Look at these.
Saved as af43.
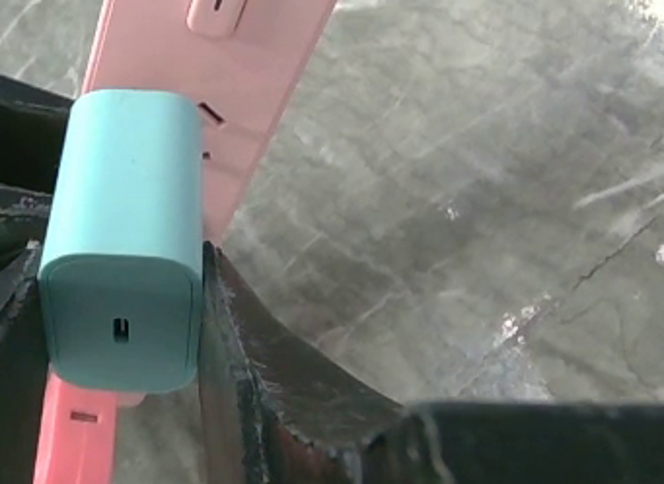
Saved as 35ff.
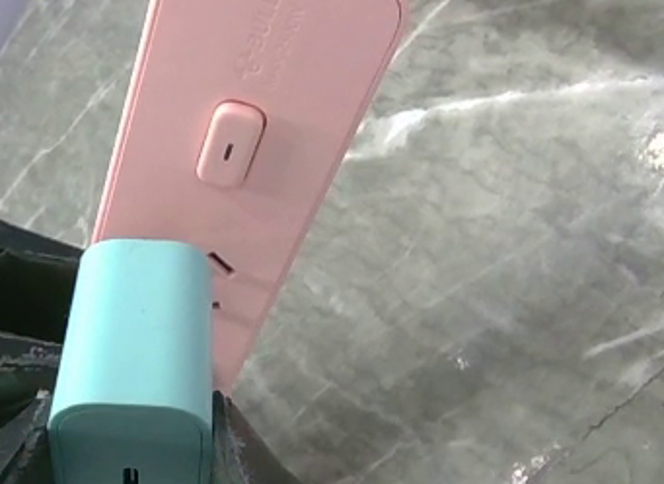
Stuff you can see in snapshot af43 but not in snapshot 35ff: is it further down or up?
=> down
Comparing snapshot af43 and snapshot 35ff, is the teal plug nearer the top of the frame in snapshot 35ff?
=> no
